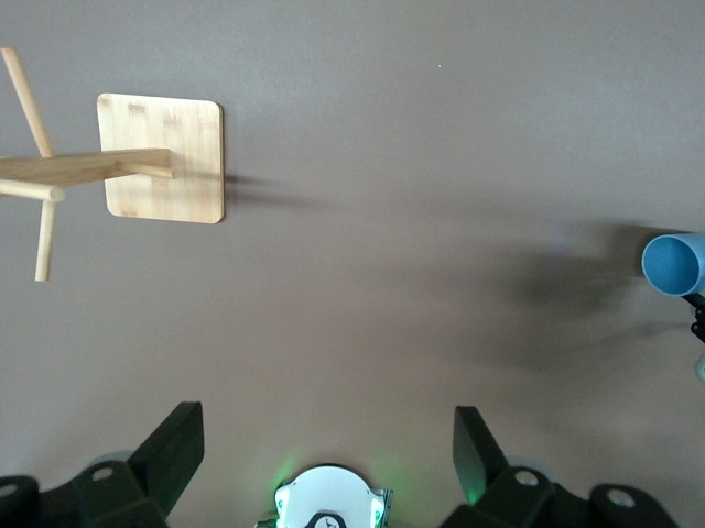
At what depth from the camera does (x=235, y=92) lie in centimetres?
54.8

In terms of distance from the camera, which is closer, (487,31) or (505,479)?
(505,479)

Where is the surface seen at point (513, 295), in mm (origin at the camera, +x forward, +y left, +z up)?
(621, -230, -39)

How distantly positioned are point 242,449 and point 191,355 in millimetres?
189

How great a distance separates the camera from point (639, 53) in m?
0.52

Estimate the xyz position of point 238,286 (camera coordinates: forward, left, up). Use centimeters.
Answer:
(62.8, 17.3, -2.6)

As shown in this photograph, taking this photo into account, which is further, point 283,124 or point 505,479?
point 283,124

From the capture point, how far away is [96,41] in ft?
1.75

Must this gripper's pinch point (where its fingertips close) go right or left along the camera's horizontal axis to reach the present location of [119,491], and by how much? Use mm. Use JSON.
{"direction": "left", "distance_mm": 46}

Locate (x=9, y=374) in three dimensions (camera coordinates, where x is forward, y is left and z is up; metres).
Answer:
(0.686, 0.561, -0.172)

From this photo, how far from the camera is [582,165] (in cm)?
56.3

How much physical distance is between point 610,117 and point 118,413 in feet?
2.81

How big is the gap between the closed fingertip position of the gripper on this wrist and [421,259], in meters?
0.46

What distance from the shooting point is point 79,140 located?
0.57m

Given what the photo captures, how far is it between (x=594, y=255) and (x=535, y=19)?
1.050ft

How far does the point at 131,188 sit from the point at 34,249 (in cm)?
18.9

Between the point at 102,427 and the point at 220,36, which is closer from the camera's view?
the point at 220,36

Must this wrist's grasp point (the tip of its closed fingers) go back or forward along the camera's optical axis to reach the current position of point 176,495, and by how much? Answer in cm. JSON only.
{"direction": "back", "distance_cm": 3.2}

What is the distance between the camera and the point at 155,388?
0.69 metres

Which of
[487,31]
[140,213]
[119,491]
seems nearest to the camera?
[119,491]

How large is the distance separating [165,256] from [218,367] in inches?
7.53

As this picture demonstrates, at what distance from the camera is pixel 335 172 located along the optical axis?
1.887ft

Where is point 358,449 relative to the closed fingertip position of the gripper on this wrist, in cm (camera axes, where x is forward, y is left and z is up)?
(54.6, -1.5, -24.0)

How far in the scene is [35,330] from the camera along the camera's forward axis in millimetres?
661

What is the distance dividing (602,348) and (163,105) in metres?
0.71

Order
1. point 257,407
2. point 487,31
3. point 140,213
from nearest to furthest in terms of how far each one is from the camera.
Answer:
point 487,31, point 140,213, point 257,407

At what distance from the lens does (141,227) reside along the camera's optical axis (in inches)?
23.86
